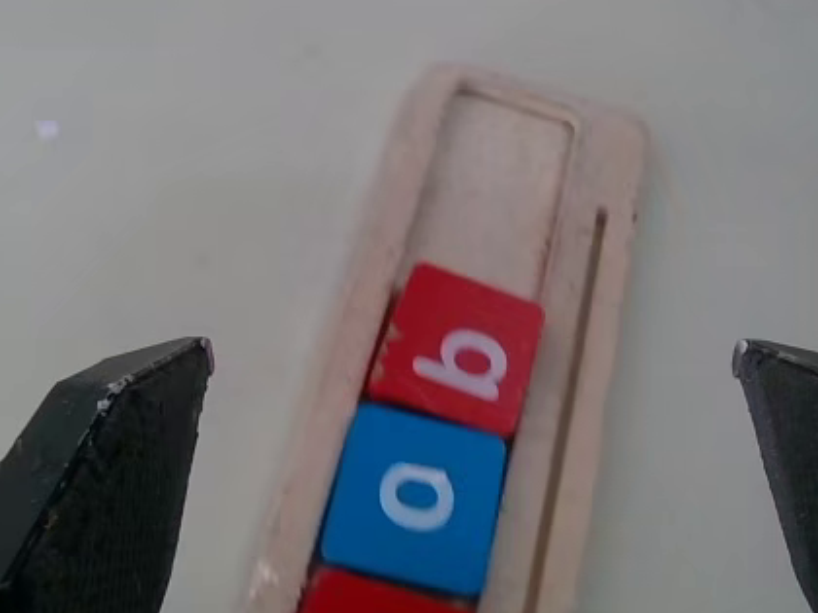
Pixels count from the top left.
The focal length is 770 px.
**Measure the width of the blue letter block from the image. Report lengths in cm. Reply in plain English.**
To grasp the blue letter block, the gripper must open about 3.1 cm.

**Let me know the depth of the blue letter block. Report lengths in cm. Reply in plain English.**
From where the picture was taken, the blue letter block is about 14.3 cm away.

